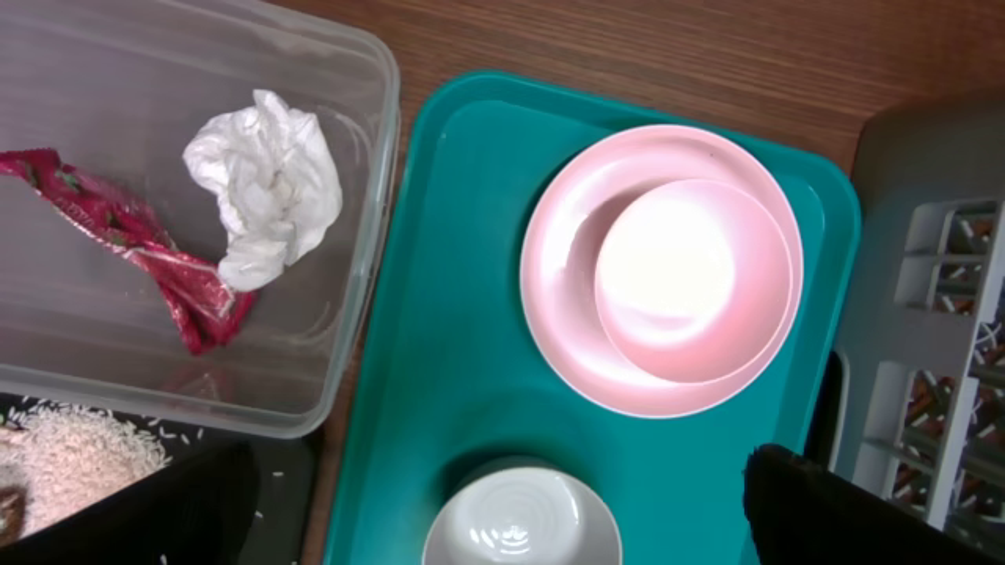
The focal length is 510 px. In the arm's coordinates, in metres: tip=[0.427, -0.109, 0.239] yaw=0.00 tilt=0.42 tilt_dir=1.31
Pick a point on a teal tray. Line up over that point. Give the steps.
Teal tray: pixel (465, 402)
Spot straight below the gripper: (460, 314)
Gap right in the picture ≈ 0.004 m
Gap up in the picture ≈ -0.058 m
Picture right, in the arm's axes = (cos(yaw), sin(yaw)) = (cos(0.00), sin(0.00)) = (1.000, 0.000)
Picture up, in the arm's axes = (-sin(yaw), cos(yaw)) = (0.000, 1.000)
Move = gap right × picture right + gap up × picture up = 0.004 × (1.000, 0.000) + (-0.058) × (0.000, 1.000) = (0.004, -0.058) m
Goal = tip + move = (0.427, -0.109) + (0.004, -0.058) = (0.431, -0.167) m
Length of the move = √(0.004² + (-0.058)²) = 0.058 m
Lined up already (within 0.02 m)? 0.058 ≥ 0.02, so no
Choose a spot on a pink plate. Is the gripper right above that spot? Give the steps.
Pink plate: pixel (650, 156)
Spot straight below the gripper: (460, 314)
Gap right in the picture ≈ 0.118 m
Gap up in the picture ≈ 0.103 m
Picture right, in the arm's axes = (cos(yaw), sin(yaw)) = (cos(0.00), sin(0.00)) = (1.000, 0.000)
Picture up, in the arm's axes = (-sin(yaw), cos(yaw)) = (0.000, 1.000)
Move = gap right × picture right + gap up × picture up = 0.118 × (1.000, 0.000) + 0.103 × (0.000, 1.000) = (0.118, 0.103) m
Goal = tip + move = (0.427, -0.109) + (0.118, 0.103) = (0.545, -0.006) m
Length of the move = √(0.118² + 0.103²) = 0.157 m
Lined up (within 0.02 m)? 0.157 ≥ 0.02, so no
